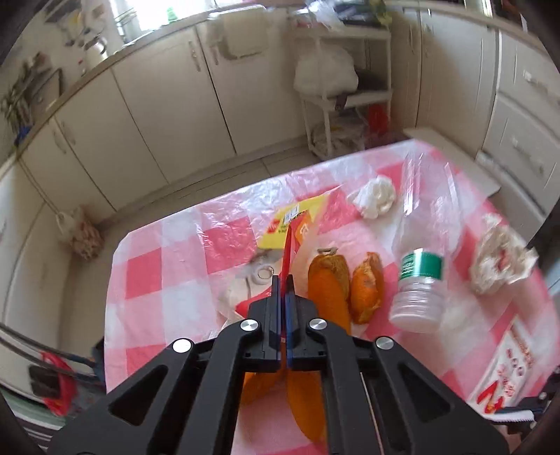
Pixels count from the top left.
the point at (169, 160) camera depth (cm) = 87.4
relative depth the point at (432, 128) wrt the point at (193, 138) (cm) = -21.5
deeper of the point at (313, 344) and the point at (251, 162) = point at (251, 162)
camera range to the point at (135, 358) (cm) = 14.9
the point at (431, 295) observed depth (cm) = 11.0
